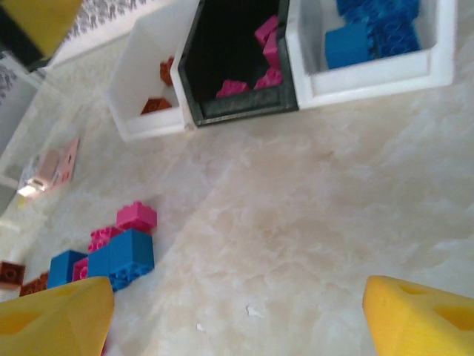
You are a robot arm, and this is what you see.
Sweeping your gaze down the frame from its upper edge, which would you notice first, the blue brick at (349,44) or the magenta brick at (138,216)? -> The blue brick
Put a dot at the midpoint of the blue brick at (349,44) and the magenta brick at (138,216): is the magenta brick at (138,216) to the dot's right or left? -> Left
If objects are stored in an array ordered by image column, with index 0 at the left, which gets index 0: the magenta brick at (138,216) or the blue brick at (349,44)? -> The magenta brick
